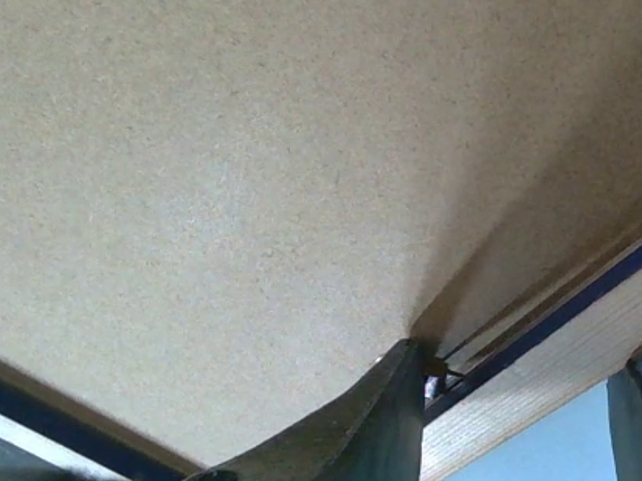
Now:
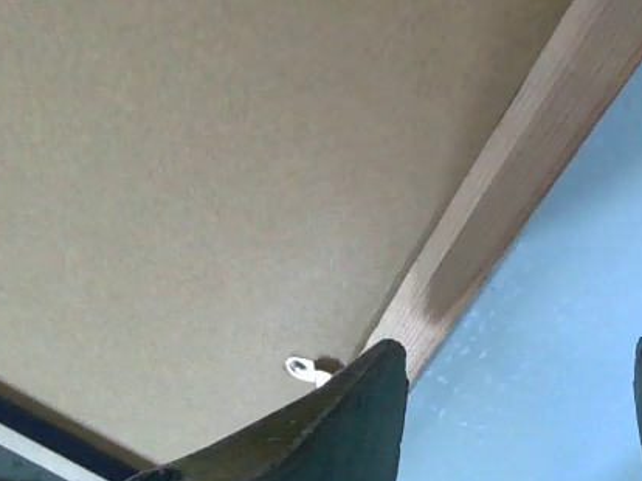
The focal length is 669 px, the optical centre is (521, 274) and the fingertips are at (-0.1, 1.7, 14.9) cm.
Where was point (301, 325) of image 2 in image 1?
[407, 319]
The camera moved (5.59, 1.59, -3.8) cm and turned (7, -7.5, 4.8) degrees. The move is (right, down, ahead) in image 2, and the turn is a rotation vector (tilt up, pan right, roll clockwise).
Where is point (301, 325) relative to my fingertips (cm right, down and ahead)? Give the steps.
In image 1: (407, 319)
Lens distortion: small
With the camera's turn undone = (407, 319) rotated by (-7, 7.5, -4.8) degrees = (502, 407)
Disparity in x = 502 - 301 = 201 px
Pixels from centre = 502 - 521 = -19 px
Depth = (focal length · move right - pixels from centre · move ahead) / disparity = (669 · 5.59 - (-19) · (-3.8)) / 201 = (3739.71 - 72.2) / 201 = 3667.51 / 201 = 18.2 cm
Right of the camera = (x - centre x) · depth / focal length = (301 - 521) · 18.2 / 669 = -6.0 cm
Down from the camera = (y - centre y) · depth / focal length = (325 - 274) · 18.2 / 669 = 1.4 cm
From the fingertips = (right, down, depth) - fingertips = (-6.0, 1.4, 18.2) - (-0.1, 1.7, 14.9) = (-5.9, -0.3, 3.3) cm
Between the fingers? no
